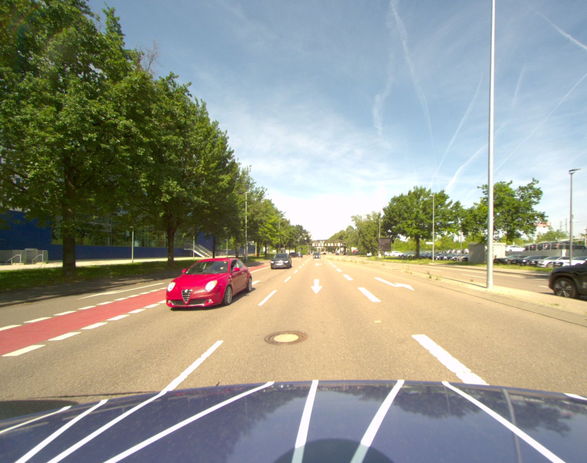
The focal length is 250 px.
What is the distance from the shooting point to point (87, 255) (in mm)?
33131

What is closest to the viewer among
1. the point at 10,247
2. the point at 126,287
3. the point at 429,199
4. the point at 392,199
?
the point at 126,287

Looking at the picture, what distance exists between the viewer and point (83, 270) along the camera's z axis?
21137 millimetres

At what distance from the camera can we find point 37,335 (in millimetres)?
5924

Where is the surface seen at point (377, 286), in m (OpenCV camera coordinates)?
(3.80, 2.47, 10.76)

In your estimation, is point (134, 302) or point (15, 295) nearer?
point (134, 302)

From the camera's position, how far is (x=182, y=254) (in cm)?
5404

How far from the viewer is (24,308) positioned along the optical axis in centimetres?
953

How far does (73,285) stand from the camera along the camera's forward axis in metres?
14.2

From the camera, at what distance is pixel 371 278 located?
14078mm

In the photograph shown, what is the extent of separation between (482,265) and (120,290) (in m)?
31.3

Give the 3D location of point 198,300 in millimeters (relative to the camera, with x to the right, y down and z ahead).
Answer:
(-2506, 1885, 6938)

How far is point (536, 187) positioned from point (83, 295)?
35.2m

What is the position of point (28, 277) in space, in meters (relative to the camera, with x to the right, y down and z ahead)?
(-15.70, 2.89, 16.56)

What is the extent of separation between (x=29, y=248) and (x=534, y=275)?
143 ft

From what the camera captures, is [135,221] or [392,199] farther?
[392,199]

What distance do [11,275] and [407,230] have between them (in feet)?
143

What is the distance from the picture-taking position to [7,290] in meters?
12.2

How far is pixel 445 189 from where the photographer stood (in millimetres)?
43245

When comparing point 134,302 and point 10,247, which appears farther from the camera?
point 10,247

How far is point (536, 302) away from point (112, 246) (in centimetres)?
4357

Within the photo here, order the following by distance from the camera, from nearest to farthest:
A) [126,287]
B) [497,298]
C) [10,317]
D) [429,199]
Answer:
[497,298] → [10,317] → [126,287] → [429,199]

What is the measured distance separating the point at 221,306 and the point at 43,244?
31.3 metres
